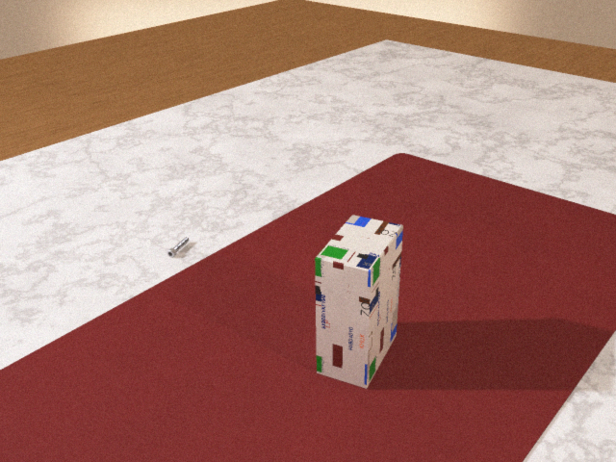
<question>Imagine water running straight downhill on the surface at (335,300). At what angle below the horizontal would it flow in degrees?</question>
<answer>90</answer>
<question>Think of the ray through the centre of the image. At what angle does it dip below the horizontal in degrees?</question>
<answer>30</answer>
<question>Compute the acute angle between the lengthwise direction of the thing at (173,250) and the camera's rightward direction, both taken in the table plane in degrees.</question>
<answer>67</answer>
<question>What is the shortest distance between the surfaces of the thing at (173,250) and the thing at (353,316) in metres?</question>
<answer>0.181</answer>
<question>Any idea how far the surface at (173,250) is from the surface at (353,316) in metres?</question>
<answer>0.230</answer>
